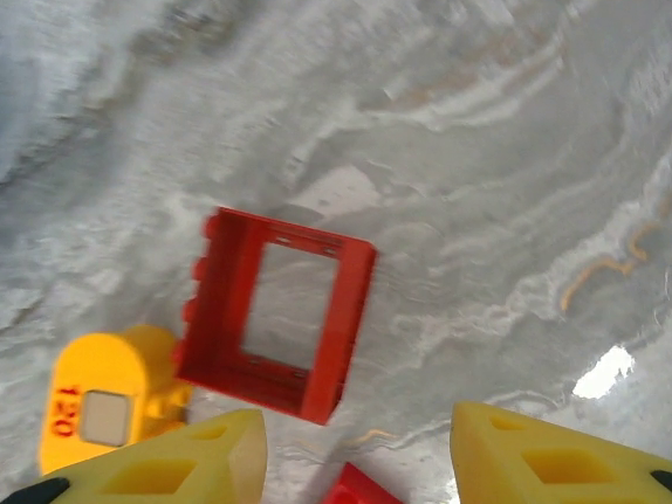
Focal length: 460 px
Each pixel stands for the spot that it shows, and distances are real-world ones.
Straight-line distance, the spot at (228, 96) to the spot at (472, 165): 4.3 inches.
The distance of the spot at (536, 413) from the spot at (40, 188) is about 9.3 inches.
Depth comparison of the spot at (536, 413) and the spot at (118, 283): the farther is the spot at (118, 283).
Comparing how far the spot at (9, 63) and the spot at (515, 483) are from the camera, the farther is the spot at (9, 63).
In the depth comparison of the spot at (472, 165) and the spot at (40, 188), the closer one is the spot at (472, 165).
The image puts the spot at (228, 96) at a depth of 7.9 inches.
